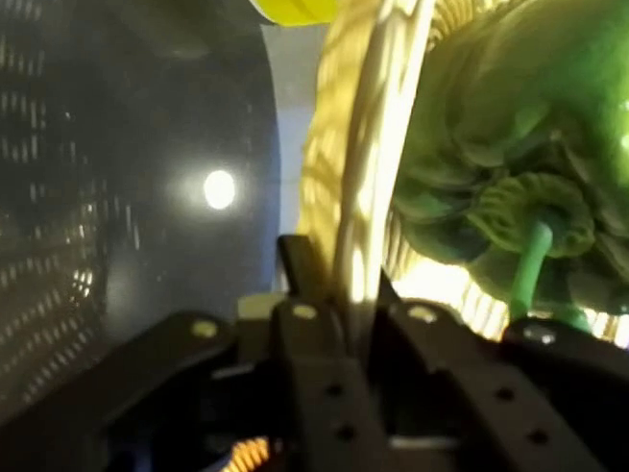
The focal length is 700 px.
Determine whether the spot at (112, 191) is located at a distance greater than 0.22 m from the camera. yep
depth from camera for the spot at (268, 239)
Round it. 0.35 m
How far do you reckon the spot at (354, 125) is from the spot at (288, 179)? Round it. 0.22 m
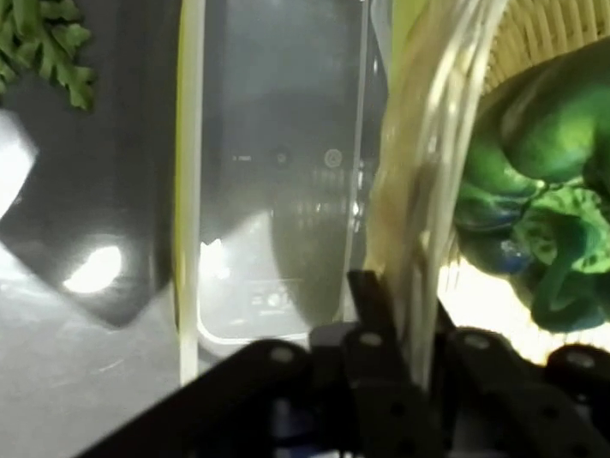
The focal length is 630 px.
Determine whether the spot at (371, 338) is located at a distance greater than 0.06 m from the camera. yep
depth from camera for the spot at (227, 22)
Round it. 0.29 m
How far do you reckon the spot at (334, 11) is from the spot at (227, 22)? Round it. 0.05 m
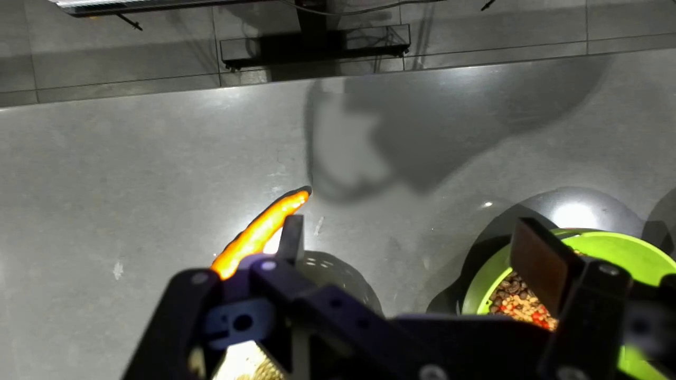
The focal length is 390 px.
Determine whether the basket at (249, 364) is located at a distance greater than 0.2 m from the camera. yep
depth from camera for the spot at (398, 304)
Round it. 0.40 m
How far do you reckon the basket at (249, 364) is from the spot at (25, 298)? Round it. 0.24 m
